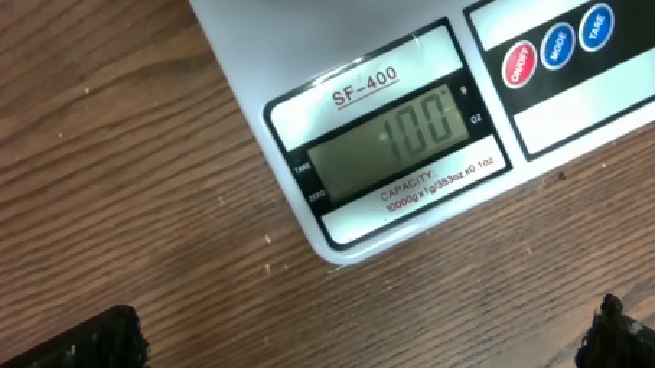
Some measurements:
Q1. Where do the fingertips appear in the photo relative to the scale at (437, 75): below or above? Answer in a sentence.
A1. The fingertips appear below the scale at (437, 75) in the photo.

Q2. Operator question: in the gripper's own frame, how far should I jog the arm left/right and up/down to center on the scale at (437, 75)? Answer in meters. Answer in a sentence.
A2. To line the gripper up with the scale at (437, 75) in its own frame, it should move 0.022 meters to the right and 0.031 meters up.

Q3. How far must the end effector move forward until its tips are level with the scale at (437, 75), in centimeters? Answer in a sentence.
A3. The approach depth from the fingertips to the scale at (437, 75) is about 8.3 centimeters.

